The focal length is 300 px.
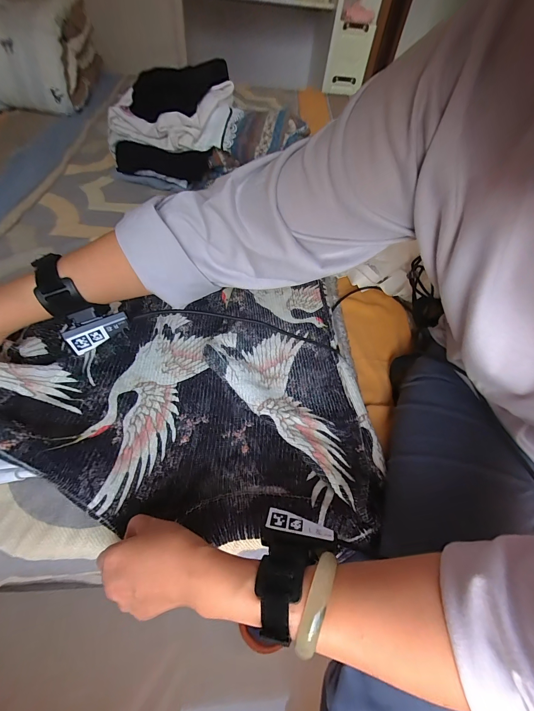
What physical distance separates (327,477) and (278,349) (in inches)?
8.15

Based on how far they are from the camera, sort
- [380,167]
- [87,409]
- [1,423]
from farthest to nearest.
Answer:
[87,409]
[1,423]
[380,167]

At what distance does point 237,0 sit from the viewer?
5.596ft

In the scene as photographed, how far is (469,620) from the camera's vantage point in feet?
0.600

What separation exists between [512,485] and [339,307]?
1.244ft

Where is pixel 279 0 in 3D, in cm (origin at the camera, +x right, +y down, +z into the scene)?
(6.5, -185.1, 156.3)

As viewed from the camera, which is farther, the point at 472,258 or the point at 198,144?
the point at 198,144

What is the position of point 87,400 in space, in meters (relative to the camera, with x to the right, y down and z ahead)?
(-0.240, 0.060, 0.402)

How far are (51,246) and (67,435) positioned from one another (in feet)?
1.653

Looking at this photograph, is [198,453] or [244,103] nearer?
[198,453]

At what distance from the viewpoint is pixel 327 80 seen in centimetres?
154.5

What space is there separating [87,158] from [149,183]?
24.9 cm

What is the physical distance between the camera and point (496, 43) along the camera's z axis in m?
0.136

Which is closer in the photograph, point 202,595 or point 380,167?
point 380,167

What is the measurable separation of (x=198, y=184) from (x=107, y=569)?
86.7 centimetres

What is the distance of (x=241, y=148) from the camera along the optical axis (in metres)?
0.749

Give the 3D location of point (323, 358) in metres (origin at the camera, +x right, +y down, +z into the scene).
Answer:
(0.090, 0.005, 0.471)

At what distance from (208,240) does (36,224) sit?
2.169ft

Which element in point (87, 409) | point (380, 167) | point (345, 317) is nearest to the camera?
point (380, 167)

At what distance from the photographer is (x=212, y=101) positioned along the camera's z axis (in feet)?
2.425

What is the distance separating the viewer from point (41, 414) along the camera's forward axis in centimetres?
36.7

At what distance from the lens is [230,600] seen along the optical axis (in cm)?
22.8

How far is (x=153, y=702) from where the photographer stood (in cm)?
125.1
